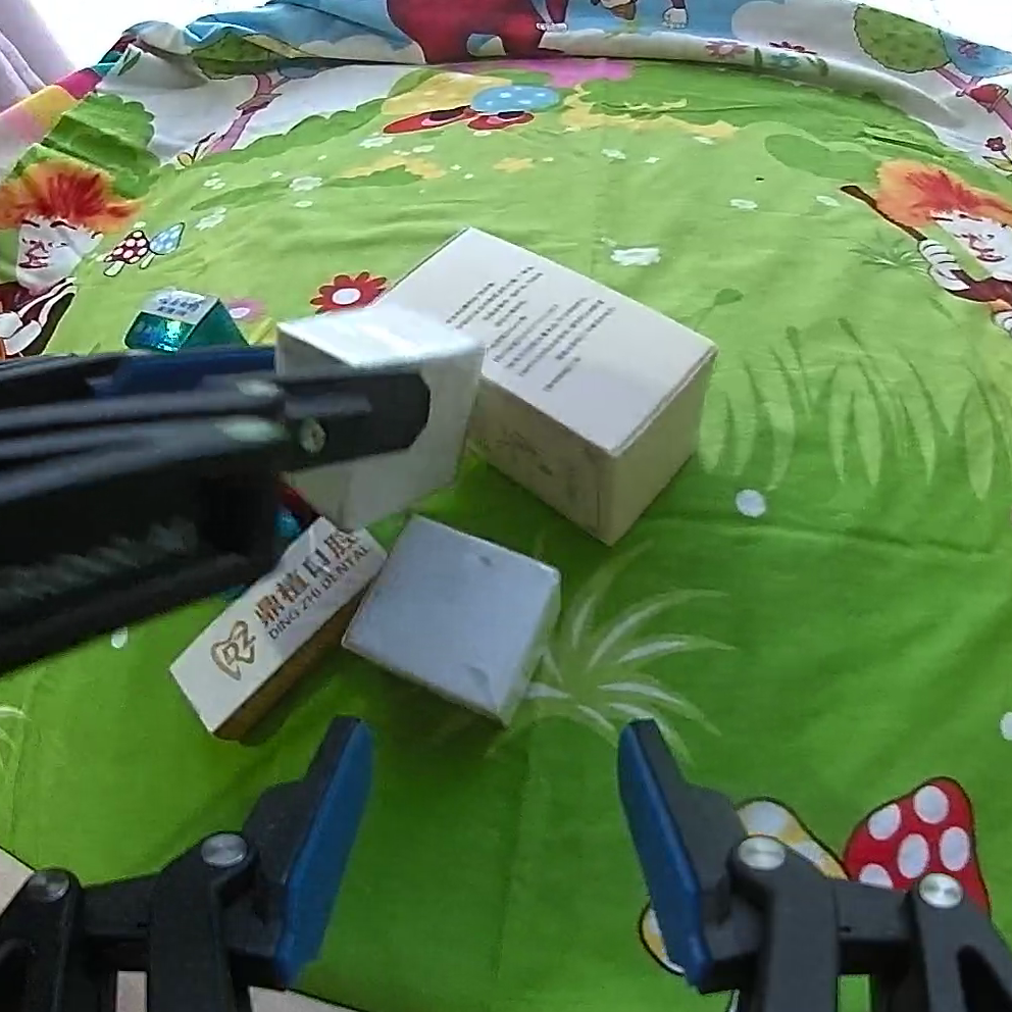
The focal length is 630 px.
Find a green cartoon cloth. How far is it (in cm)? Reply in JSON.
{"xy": [845, 546], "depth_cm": 18.2}
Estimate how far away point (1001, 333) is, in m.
0.207
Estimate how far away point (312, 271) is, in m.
0.270
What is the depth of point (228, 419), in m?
0.081
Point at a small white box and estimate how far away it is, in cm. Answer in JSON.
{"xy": [452, 617], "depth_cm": 15.7}
